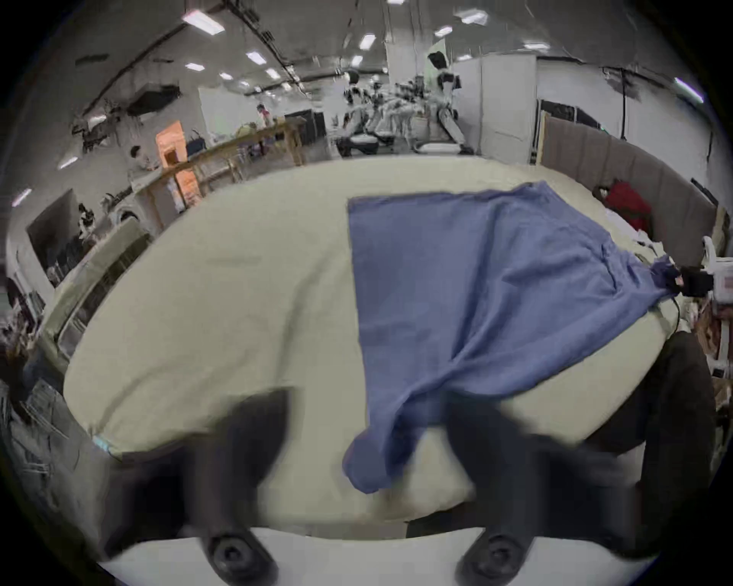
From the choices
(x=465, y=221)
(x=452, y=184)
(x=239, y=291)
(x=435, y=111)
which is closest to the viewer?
(x=239, y=291)

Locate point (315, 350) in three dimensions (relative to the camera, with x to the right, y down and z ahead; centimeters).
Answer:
(-4.8, 5.2, 19.2)

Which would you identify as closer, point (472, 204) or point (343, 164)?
point (472, 204)

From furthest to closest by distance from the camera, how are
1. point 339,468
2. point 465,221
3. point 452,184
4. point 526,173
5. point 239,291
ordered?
point 526,173
point 452,184
point 465,221
point 239,291
point 339,468

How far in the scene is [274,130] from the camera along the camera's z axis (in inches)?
49.38

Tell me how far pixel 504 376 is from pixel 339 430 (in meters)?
0.142

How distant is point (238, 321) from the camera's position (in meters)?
0.224

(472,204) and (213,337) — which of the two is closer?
(213,337)

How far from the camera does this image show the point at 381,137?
3744 mm

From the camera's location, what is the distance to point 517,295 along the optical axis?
20.9cm

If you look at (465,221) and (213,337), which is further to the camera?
(465,221)

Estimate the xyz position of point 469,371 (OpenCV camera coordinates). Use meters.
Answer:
(0.086, 0.065, 0.162)

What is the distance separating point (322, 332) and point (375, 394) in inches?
3.18

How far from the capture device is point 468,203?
1.281 ft

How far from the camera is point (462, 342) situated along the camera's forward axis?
0.183 meters

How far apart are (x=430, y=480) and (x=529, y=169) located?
1.272m

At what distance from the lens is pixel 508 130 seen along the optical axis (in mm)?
1916

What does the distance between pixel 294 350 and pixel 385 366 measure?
0.282 ft

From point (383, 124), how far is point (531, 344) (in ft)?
16.744

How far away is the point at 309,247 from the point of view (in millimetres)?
321

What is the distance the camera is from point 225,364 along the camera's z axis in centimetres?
18.3

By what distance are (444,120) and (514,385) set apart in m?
2.794

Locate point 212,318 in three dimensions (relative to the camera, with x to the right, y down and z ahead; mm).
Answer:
(-198, 32, 232)
